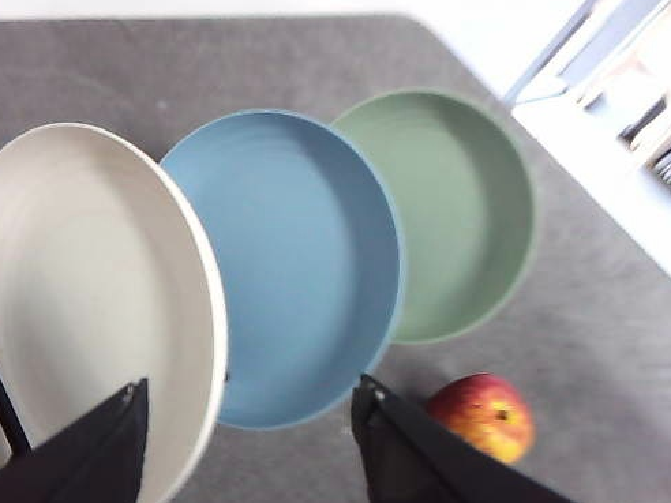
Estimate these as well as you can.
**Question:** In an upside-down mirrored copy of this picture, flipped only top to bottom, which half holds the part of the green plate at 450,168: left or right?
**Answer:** Right.

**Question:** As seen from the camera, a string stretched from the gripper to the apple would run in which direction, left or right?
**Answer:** Right.

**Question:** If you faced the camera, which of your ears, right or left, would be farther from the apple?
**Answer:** Right.

